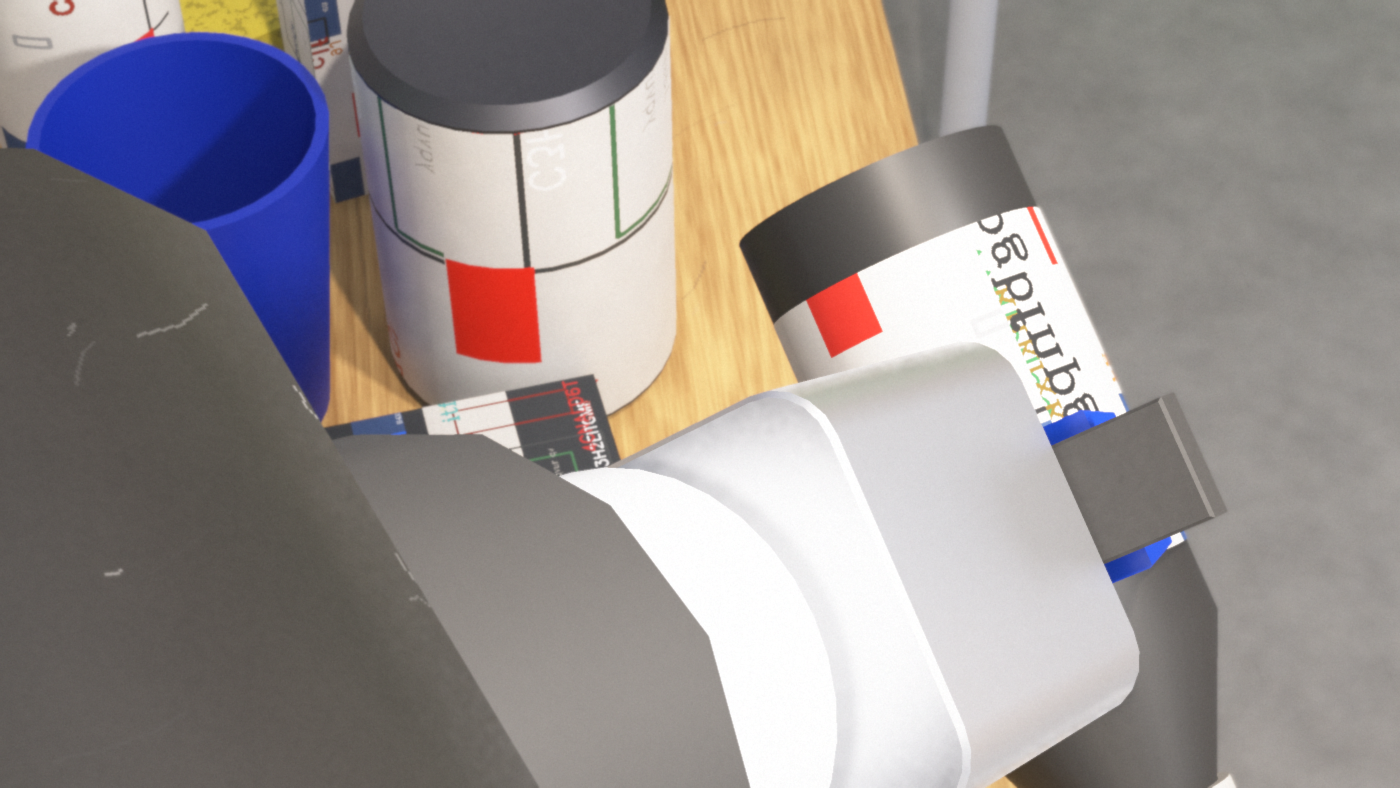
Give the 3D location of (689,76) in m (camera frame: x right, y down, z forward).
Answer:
(-0.003, -0.091, 0.744)

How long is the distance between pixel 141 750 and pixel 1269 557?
144.9 cm

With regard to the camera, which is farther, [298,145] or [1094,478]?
[298,145]

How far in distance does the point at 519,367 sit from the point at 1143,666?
0.26 m

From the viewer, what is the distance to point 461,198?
0.59 meters

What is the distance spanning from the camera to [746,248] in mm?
432

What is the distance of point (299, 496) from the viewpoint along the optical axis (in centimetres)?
22.9

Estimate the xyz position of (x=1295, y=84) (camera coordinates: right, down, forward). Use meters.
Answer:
(0.429, -0.223, 1.873)

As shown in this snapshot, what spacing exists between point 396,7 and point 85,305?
37.4cm

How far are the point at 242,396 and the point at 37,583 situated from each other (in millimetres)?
40

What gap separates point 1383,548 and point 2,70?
1123mm

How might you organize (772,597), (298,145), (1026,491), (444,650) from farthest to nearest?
1. (298,145)
2. (1026,491)
3. (772,597)
4. (444,650)

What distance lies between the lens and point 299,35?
680mm

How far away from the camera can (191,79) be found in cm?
62.2

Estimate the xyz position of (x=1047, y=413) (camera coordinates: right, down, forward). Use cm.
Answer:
(5.5, 0.3, 41.1)

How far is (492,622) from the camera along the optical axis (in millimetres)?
250

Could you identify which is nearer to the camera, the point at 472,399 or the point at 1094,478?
the point at 1094,478

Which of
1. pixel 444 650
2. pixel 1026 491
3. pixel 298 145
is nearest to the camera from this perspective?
pixel 444 650

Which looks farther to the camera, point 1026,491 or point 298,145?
point 298,145

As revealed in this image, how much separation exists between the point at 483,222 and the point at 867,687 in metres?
0.30

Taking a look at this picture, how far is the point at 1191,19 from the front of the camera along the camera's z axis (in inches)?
75.68

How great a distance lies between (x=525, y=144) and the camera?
57.6 cm

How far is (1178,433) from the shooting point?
0.35m
